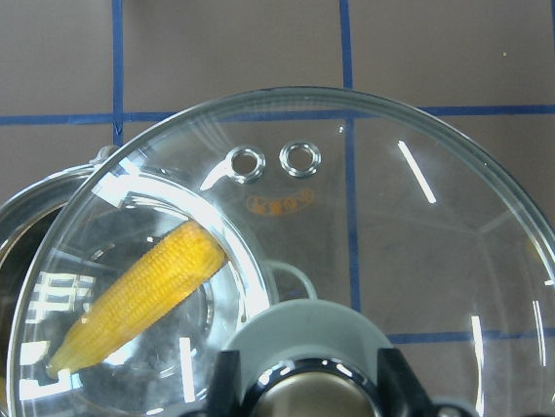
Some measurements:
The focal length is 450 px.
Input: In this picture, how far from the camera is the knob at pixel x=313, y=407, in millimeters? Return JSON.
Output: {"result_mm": 129}
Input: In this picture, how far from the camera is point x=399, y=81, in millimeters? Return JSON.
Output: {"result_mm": 485}
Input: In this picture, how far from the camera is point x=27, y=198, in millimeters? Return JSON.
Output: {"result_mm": 338}
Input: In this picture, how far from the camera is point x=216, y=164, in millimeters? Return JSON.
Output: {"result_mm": 236}
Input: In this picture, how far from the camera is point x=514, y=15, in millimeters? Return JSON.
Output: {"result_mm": 493}
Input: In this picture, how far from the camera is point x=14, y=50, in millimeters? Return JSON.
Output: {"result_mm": 472}
